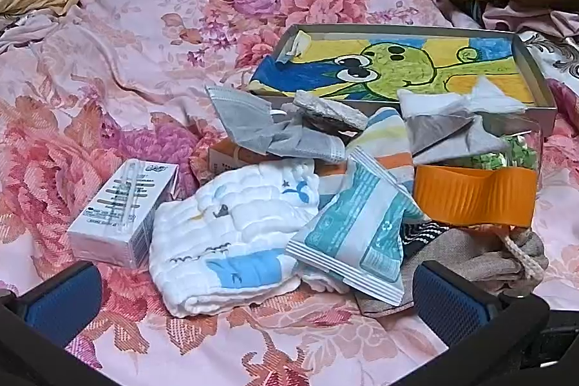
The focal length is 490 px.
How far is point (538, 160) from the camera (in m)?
0.395
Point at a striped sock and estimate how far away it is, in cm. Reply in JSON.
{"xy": [384, 137], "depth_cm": 37.5}
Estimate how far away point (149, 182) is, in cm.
39.8
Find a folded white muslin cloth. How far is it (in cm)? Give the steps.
Pixel: (233, 234)
Edges: (148, 254), (306, 225)
Span in pixels = sqrt((306 - 148)^2 + (254 - 225)^2) = 161 px
Actual span: about 10.6 cm
Depth = focal length * actual span / span in pixels = 490 * 10.6 / 161 = 32.3 cm
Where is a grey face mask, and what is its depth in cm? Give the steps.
Pixel: (272, 131)
Edges: (215, 109), (345, 157)
Span in pixels = sqrt((345 - 215)^2 + (157 - 109)^2) = 139 px
Actual span: about 10.3 cm
Depth = focal length * actual span / span in pixels = 490 * 10.3 / 139 = 36.3 cm
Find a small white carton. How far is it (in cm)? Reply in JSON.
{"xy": [123, 214], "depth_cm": 35.8}
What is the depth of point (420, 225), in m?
0.336
